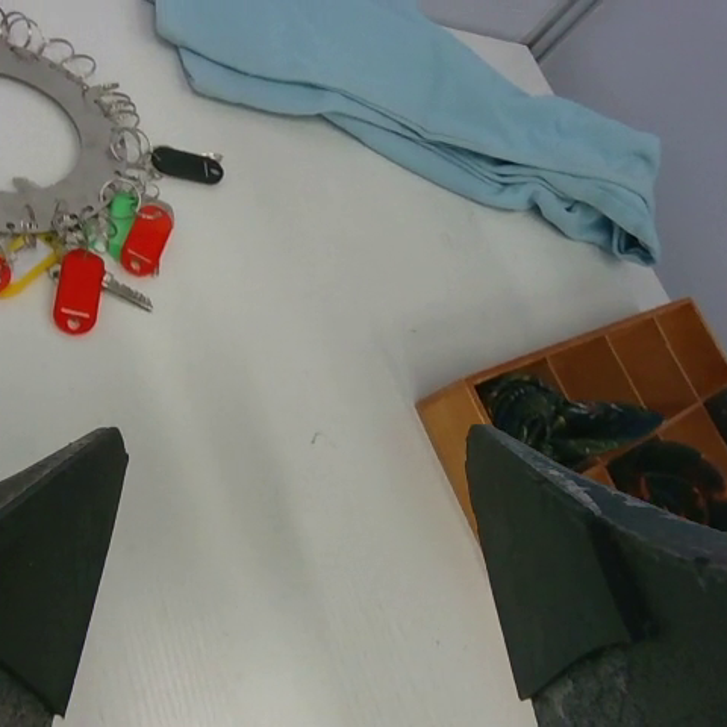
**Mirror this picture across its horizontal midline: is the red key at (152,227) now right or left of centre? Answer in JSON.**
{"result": "left"}

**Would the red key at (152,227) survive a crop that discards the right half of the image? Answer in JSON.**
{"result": "yes"}

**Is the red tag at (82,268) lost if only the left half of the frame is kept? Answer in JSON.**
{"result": "no"}

